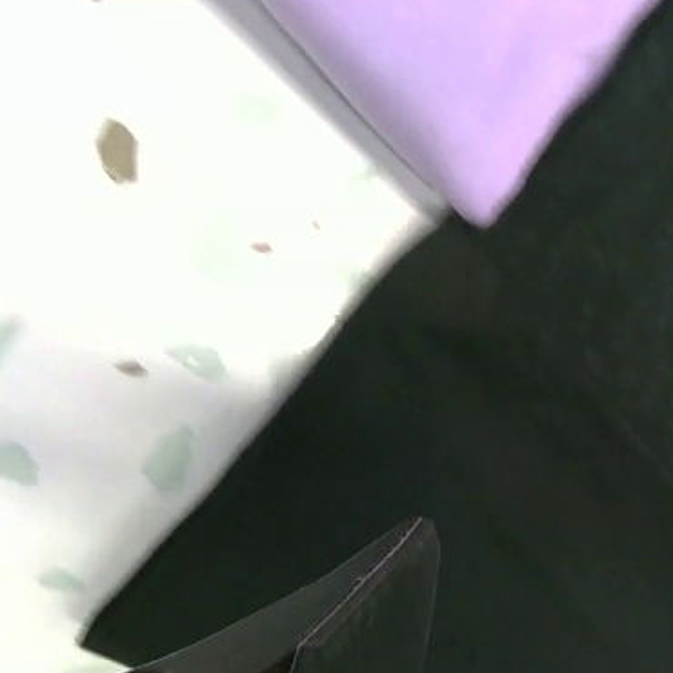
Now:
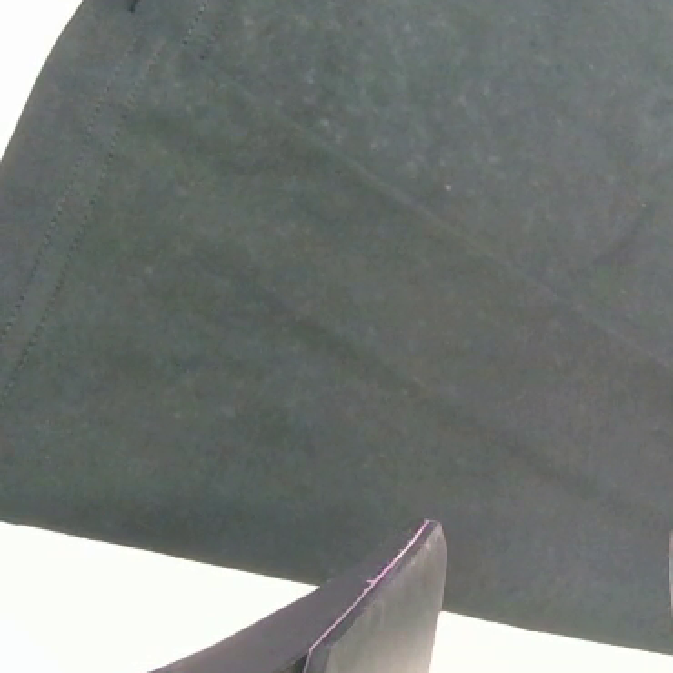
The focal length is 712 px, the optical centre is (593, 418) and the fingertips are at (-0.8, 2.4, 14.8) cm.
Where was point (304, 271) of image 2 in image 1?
[526, 492]
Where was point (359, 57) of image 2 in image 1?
[635, 297]
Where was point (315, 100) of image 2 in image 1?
[587, 332]
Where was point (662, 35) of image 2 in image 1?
out of view
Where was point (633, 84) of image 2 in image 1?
out of view
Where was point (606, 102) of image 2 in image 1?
out of view
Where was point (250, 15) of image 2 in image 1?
[559, 250]
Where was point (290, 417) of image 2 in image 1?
[466, 629]
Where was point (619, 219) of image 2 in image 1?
out of view
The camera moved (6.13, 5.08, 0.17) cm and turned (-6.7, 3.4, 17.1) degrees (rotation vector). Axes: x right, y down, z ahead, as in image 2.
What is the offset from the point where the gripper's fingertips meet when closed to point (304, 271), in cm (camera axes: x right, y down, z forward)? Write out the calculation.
In image 1: (526, 492)
Lens distortion: small
With the camera's turn undone = (526, 492) rotated by (6.7, -3.4, -17.1) degrees = (497, 433)
Shift in x = 497 - 304 = 193 px
Pixels from centre = 497 - 593 = -96 px
Depth = (focal length * move right - pixels from centre * move ahead) / shift = (712 * 6.13 - (-96) * 0.17) / 193 = (4364.56 - (-16.32)) / 193 = 4380.88 / 193 = 22.7 cm
Right of the camera = (x - centre x) * depth / focal length = (304 - 593) * 22.7 / 712 = -9.2 cm
Down from the camera = (y - centre y) * depth / focal length = (271 - 418) * 22.7 / 712 = -4.7 cm
From the fingertips = (right, down, depth) - fingertips = (-9.2, -4.7, 22.7) - (-0.8, 2.4, 14.8) = (-8.4, -7.1, 7.9) cm
Between the fingers? no
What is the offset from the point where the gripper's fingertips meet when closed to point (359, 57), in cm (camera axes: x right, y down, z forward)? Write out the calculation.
In image 1: (635, 297)
Lens distortion: small
With the camera's turn undone = (635, 297) rotated by (6.7, -3.4, -17.1) degrees = (543, 210)
Shift in x = 543 - 359 = 184 px
Pixels from centre = 543 - 593 = -50 px
Depth = (focal length * move right - pixels from centre * move ahead) / shift = (712 * 6.13 - (-50) * 0.17) / 184 = (4364.56 - (-8.5)) / 184 = 4373.06 / 184 = 23.8 cm
Right of the camera ≈ -7.9 cm
Down from the camera ≈ -12.2 cm
From the fingertips = (right, down, depth) - fingertips = (-7.9, -12.2, 23.8) - (-0.8, 2.4, 14.8) = (-7.1, -14.6, 9.0) cm
Between the fingers? no
